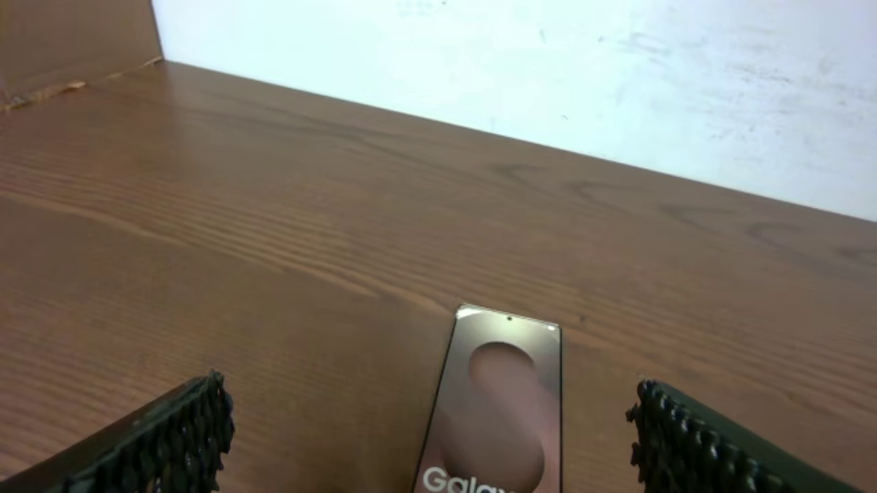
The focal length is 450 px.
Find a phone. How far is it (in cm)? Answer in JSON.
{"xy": [491, 452], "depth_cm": 24.8}
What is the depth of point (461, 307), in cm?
33.9
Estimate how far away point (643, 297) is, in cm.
38.1
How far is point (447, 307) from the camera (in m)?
0.339
